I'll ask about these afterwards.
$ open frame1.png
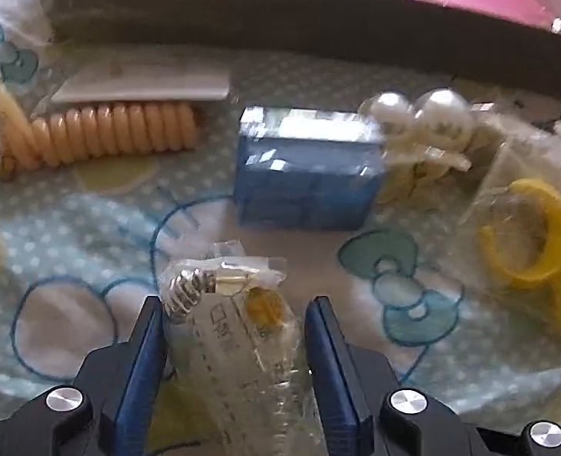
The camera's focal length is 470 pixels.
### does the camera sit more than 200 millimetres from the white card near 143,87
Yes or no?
no

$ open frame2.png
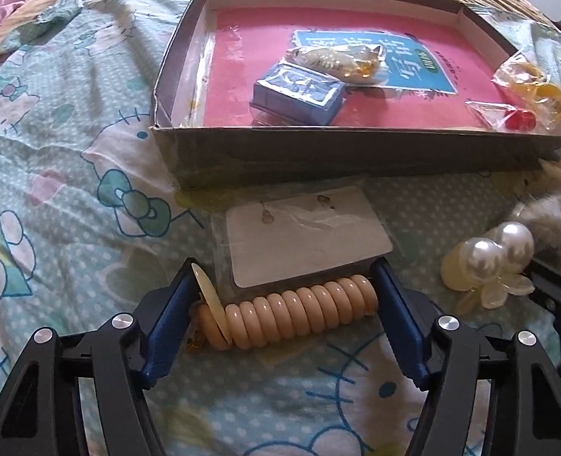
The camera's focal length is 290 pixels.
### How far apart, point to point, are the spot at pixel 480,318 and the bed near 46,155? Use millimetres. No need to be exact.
266

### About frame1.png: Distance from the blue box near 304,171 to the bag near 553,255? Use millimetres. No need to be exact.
95

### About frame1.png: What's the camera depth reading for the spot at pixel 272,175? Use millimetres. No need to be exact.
131

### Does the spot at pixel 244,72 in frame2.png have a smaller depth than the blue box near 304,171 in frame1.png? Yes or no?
no

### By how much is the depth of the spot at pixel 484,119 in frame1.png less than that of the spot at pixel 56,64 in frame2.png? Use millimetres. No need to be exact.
33

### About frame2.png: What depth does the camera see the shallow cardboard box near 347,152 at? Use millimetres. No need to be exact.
119

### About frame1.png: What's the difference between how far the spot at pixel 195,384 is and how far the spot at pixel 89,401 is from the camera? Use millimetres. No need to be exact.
33

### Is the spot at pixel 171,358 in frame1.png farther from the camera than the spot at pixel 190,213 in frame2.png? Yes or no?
no

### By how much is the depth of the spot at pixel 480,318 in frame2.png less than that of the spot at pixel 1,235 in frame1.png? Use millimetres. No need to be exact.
21

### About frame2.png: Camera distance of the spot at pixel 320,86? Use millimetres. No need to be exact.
135

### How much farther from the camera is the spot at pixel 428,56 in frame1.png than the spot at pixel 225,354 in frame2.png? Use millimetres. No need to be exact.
95

